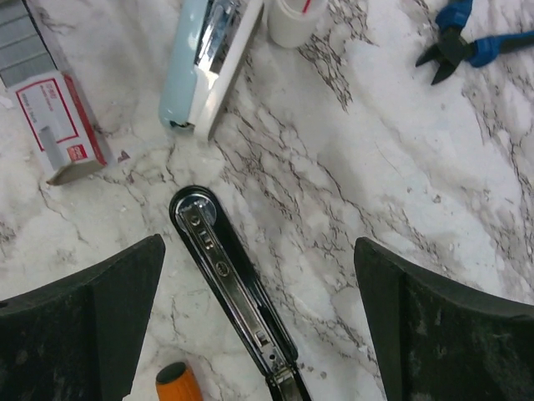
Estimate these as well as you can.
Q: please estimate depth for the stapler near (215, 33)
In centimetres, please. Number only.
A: 21.8
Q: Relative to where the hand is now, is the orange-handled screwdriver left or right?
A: left
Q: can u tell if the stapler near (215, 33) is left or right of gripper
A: left
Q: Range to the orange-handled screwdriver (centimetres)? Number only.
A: 21.9
